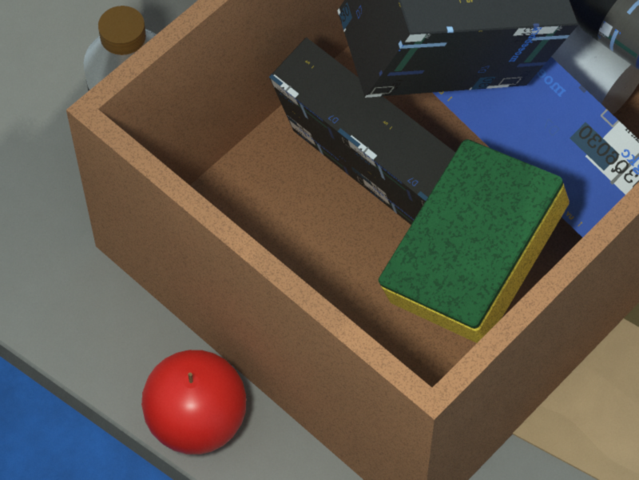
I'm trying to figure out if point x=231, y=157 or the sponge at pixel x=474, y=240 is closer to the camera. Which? The sponge at pixel x=474, y=240
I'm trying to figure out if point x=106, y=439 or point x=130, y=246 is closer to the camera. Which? Point x=130, y=246
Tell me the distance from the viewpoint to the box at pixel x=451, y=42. 1.12 meters
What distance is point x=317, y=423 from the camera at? 1.19 meters
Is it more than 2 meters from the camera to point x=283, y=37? No
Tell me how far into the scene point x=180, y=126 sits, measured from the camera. 1.24 meters
